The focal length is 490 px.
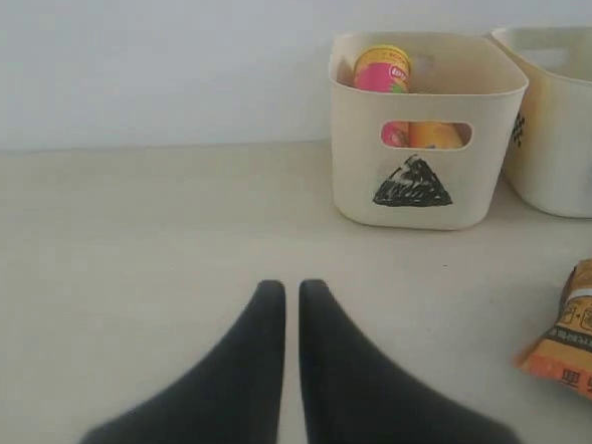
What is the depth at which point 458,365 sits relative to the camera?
0.36 m

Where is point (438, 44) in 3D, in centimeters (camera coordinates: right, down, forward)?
(17.7, -22.0, 60.8)

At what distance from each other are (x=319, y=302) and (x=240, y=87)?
1.902ft

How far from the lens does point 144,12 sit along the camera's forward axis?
0.59 m

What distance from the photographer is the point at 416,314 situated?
403mm

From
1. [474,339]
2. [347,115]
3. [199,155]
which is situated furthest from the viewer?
[199,155]

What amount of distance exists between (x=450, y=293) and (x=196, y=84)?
16.36 inches

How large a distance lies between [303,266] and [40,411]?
229 mm

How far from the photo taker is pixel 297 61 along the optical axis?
2.065 ft

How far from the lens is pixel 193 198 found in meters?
0.56

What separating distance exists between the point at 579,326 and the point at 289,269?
228 millimetres

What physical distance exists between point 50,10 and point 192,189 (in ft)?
0.89

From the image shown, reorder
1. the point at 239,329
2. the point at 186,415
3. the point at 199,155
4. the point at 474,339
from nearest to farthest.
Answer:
the point at 186,415 → the point at 239,329 → the point at 474,339 → the point at 199,155

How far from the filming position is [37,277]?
1.476 ft

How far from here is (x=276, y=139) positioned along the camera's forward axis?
0.69m

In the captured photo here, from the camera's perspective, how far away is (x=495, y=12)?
23.94 inches

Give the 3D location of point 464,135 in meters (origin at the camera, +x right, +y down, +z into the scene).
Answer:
(0.165, -0.085, 0.483)

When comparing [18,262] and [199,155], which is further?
[199,155]

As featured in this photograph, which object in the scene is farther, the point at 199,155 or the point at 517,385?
the point at 199,155

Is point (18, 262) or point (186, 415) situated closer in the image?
point (186, 415)

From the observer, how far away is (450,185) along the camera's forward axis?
460 millimetres

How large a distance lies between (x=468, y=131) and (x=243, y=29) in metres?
0.30

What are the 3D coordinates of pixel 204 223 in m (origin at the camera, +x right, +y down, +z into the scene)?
(-0.096, 0.001, 0.520)
